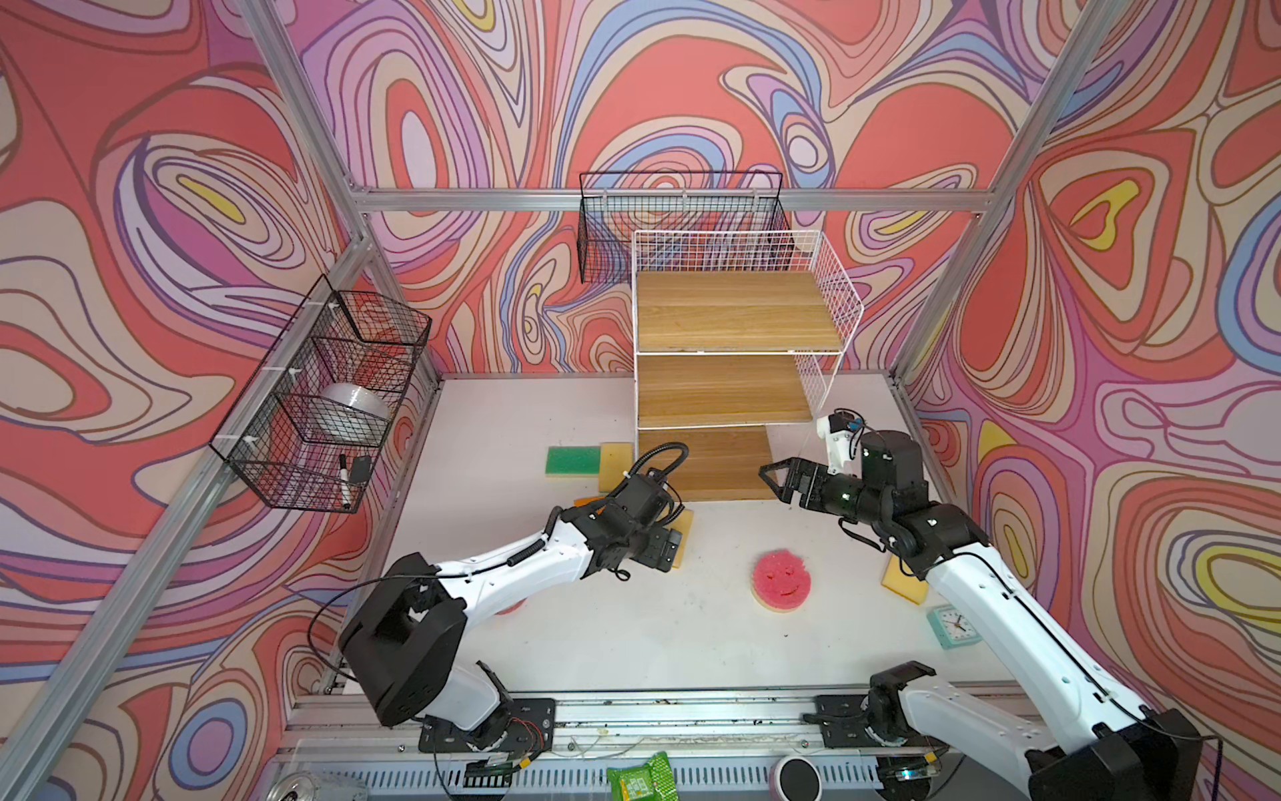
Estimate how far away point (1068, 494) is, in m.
0.777
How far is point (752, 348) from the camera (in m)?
0.700
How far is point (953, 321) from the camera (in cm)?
108.4
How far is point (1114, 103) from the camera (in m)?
0.715
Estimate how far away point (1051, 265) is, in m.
0.818
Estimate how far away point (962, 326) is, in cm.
106.1
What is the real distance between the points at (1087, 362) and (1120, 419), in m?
0.105
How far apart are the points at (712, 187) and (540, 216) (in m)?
0.343
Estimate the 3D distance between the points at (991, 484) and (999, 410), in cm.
14.8
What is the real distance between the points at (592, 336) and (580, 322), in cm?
4.7
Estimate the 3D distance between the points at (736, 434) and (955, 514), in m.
0.565
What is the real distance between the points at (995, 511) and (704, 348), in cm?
70.3
